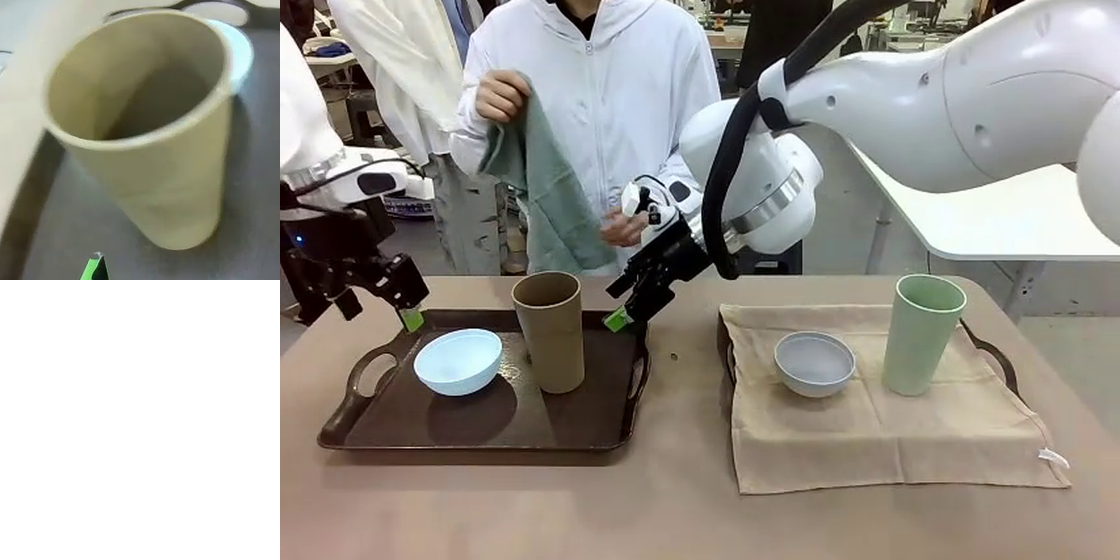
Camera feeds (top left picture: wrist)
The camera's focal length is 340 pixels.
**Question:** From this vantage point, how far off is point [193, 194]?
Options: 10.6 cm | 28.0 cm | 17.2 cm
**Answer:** 17.2 cm

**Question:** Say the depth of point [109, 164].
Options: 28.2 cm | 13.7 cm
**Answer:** 13.7 cm

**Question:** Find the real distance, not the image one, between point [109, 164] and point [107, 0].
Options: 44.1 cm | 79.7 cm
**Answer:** 44.1 cm

